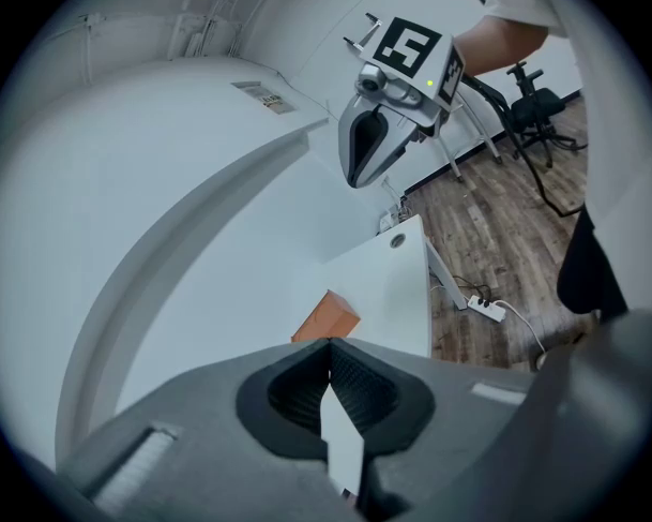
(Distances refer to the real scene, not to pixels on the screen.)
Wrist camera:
[INFO] spatial distance the spot at (433, 317) to the spot at (331, 272): 76.4 cm
[INFO] estimated depth of the spot at (302, 173): 103.1 cm
[INFO] depth to the spot at (396, 135): 13.8 cm
[INFO] the spot at (396, 135) ↔ the spot at (302, 173) distance: 103.7 cm
[INFO] closer to camera (the spot at (331, 272) vs the spot at (415, 174)): The spot at (331, 272)
[INFO] the spot at (389, 203) camera range: 167.3 cm
[INFO] camera range to the spot at (433, 317): 90.4 cm
